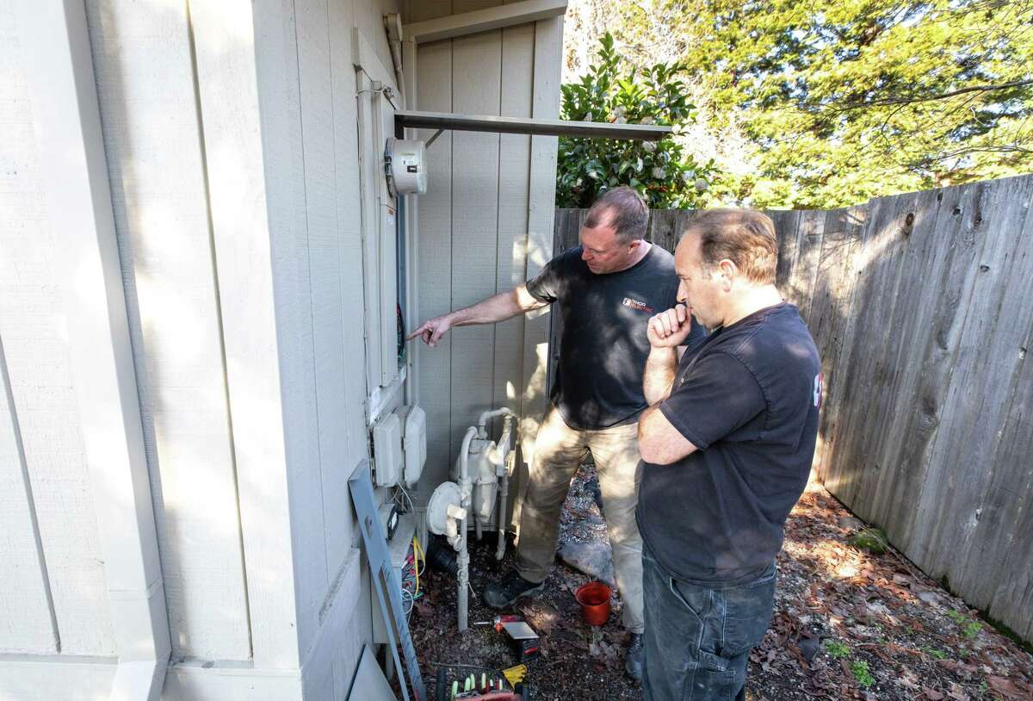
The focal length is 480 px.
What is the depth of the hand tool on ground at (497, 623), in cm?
238.9
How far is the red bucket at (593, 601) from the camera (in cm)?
234.2
